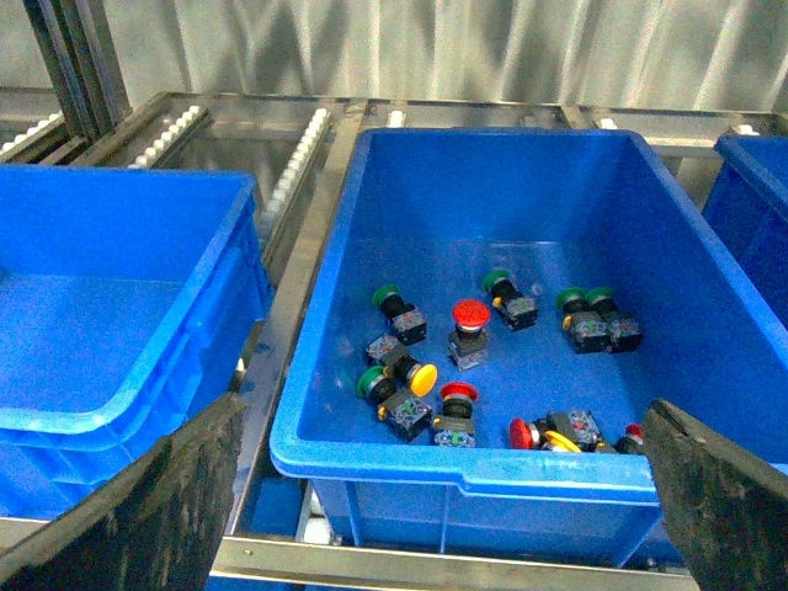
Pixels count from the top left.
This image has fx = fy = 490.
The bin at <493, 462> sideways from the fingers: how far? Right 1.9 inches.
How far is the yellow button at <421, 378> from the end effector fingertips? 16.0 inches.
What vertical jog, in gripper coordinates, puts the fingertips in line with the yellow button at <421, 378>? Down 9.9 inches.
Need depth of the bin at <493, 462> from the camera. 11.1 inches.
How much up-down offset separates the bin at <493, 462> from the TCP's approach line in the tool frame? Down 5.9 inches.
